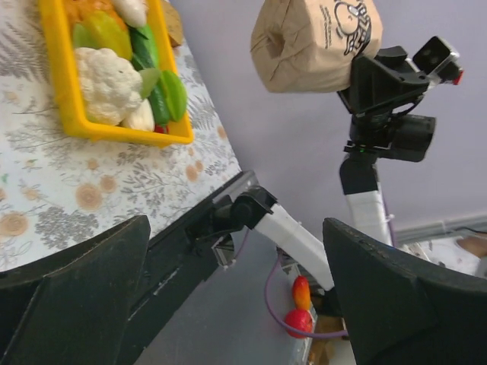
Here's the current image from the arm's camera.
### How many millimetres is the tan-wrapped roll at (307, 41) from the camera along each axis? The axes are x right, y down, z forward; give signed x, y, z.
(67, -138, 285)

